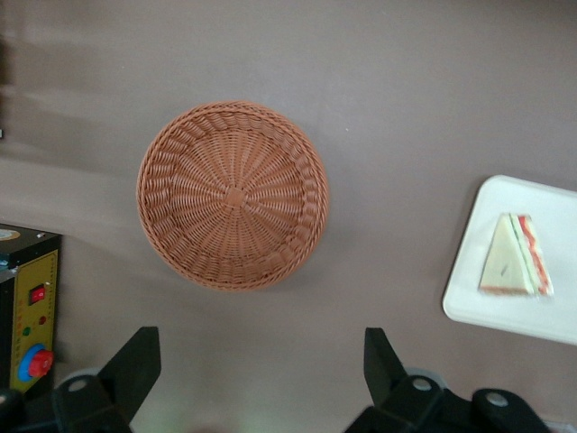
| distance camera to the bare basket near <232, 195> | 57.4 cm |
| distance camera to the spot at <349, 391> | 66.5 cm |
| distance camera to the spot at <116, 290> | 61.5 cm |
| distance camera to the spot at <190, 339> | 63.7 cm |
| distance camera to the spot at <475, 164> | 58.4 cm |
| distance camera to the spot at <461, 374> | 66.3 cm |
